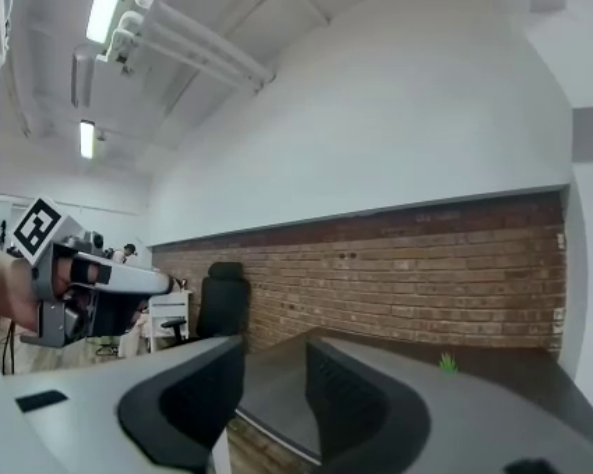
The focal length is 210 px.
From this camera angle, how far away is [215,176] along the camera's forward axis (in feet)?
6.82

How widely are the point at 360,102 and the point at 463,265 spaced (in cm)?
101.1

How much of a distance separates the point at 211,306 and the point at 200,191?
4.439 feet

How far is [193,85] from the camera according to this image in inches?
76.79

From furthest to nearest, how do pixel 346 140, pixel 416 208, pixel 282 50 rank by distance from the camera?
pixel 282 50 > pixel 346 140 > pixel 416 208

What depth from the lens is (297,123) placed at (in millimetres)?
1381

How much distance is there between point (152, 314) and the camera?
1.58 m

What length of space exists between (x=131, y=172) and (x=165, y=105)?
247.0cm

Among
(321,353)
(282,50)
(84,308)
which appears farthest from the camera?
(282,50)

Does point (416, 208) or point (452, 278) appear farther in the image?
point (416, 208)

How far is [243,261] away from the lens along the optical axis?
1844 mm

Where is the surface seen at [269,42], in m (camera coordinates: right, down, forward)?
(-0.205, -1.825, 1.527)

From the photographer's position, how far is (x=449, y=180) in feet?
2.58

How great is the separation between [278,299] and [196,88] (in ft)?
8.26

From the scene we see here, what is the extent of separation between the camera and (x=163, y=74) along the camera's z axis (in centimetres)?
175.2

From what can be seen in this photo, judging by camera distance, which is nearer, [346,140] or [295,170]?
[346,140]

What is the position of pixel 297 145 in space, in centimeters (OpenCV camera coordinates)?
(1.7, -62.2, 136.1)

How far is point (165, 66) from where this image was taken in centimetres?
164.4

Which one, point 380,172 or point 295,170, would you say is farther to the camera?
point 295,170

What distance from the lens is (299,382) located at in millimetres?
618

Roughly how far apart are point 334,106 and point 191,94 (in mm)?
1985

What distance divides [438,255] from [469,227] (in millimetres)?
190

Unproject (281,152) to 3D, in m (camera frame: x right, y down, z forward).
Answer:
(-0.105, -0.616, 1.462)
